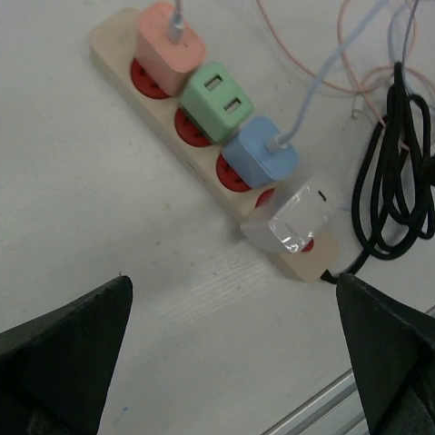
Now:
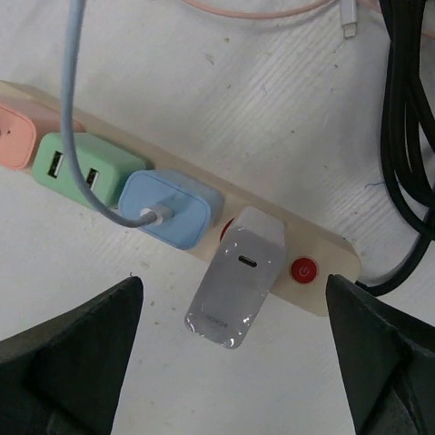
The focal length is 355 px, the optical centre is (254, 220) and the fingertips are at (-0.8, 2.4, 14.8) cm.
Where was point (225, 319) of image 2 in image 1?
[297, 230]
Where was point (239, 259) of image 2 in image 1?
[318, 192]
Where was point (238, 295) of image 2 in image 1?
[310, 216]
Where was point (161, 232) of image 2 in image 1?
[263, 161]
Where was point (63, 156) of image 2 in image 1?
[219, 81]
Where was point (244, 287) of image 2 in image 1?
[316, 212]
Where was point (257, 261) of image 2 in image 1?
[326, 198]
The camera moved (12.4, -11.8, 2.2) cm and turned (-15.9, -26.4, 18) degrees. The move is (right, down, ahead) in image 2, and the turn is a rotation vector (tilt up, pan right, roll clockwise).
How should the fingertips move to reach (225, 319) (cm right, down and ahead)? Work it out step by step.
Same point in image 1: (297, 230)
Lens distortion: small
Without the rotation = (297, 230) rotated by (15.9, 26.4, -18) degrees = (475, 74)
Parallax in x = 475 − 225 = 250 px
Pixels from centre = 475 − 254 = 221 px
Depth = (focal length × move right − pixels from centre × move ahead) / parallax = (355 × 12.4 − 221 × 2.2) / 250 = (4402 − 486.2) / 250 = 3915.8 / 250 = 15.7 cm
Right of the camera = (x − centre x) × depth / focal length = (225 − 254) × 15.7 / 355 = -1.3 cm
Down from the camera = (y − centre y) × depth / focal length = (319 − 220) × 15.7 / 355 = 4.4 cm
From the fingertips = (right, down, depth) − fingertips = (-1.3, 4.4, 15.7) − (-0.8, 2.4, 14.8) = (-0.5, 2.0, 0.9) cm
Between the fingers? no
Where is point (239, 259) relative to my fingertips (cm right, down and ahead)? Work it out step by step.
Same point in image 1: (318, 192)
Lens distortion: small
Without the rotation = (318, 192) rotated by (15.9, 26.4, -18) degrees = (494, 12)
Parallax in x = 494 − 239 = 255 px
Pixels from centre = 494 − 254 = 240 px
Depth = (focal length × move right − pixels from centre × move ahead) / parallax = (355 × 12.4 − 240 × 2.2) / 255 = (4402 − 528) / 255 = 3874 / 255 = 15.2 cm
Right of the camera = (x − centre x) × depth / focal length = (239 − 254) × 15.2 / 355 = -0.6 cm
Down from the camera = (y − centre y) × depth / focal length = (259 − 220) × 15.2 / 355 = 1.7 cm
From the fingertips = (right, down, depth) − fingertips = (-0.6, 1.7, 15.2) − (-0.8, 2.4, 14.8) = (0.2, -0.7, 0.4) cm
Between the fingers? maybe
